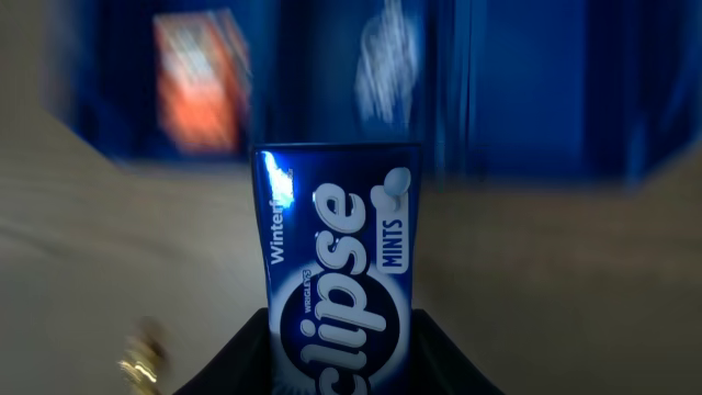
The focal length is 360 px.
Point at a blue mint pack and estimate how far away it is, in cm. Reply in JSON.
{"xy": [335, 191], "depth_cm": 7.3}
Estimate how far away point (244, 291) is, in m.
0.24
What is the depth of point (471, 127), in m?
0.23
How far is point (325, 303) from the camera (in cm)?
7.2
